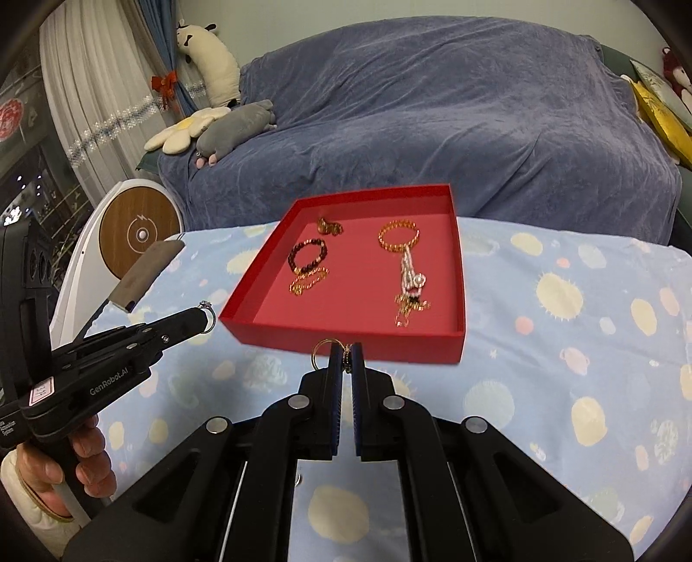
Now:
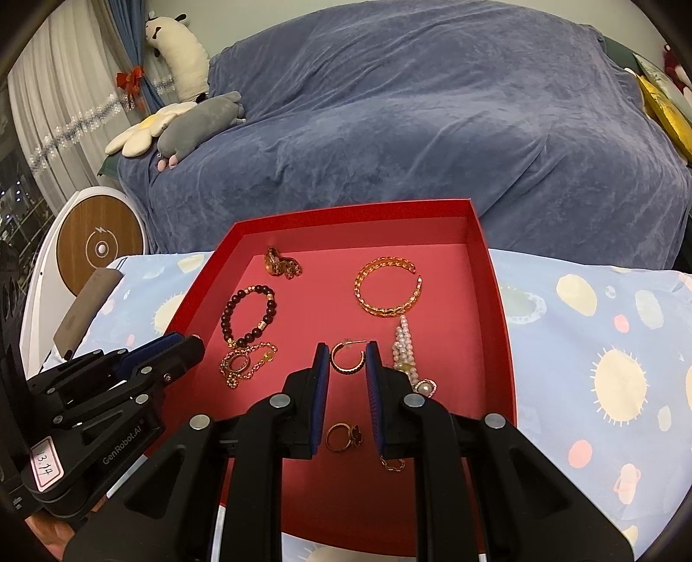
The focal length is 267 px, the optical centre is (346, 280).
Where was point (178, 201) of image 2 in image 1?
[218, 195]
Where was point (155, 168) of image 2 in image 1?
[194, 165]
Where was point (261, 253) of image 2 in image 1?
[313, 221]
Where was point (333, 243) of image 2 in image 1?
[364, 214]
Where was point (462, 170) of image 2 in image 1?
[462, 172]
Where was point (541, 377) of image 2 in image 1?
[494, 283]
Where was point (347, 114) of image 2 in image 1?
[370, 125]
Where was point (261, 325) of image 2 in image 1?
[317, 259]
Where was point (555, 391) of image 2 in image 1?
[504, 291]
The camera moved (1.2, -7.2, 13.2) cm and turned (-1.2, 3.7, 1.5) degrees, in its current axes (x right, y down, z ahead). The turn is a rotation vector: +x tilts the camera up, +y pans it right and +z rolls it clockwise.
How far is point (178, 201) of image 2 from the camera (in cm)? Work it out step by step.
Match in image 1: (218, 195)
Lens distortion: too large to triangulate
Depth by eye ≈ 82.2 cm
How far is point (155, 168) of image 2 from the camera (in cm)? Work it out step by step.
Match in image 1: (194, 165)
Lens distortion: too large to triangulate
Depth by eye ≈ 85.2 cm
